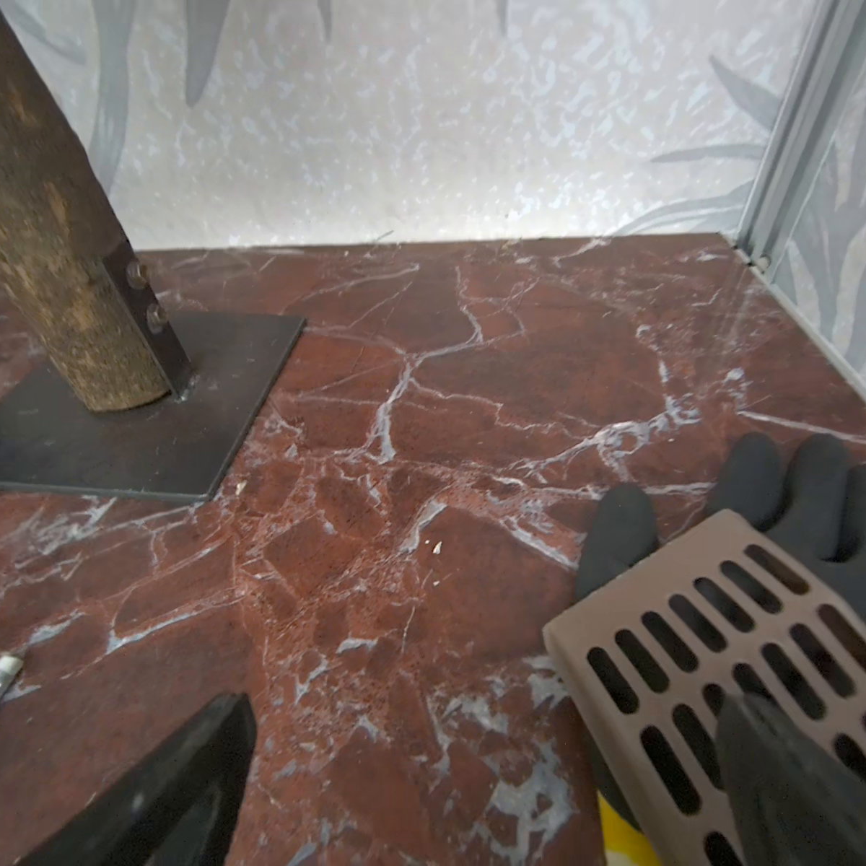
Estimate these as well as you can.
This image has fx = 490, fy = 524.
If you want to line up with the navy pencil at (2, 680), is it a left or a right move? Left.
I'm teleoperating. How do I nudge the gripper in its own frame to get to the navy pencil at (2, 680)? Left by 0.176 m, down by 0.065 m, forward by 0.056 m.
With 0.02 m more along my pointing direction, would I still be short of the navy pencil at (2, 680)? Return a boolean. True
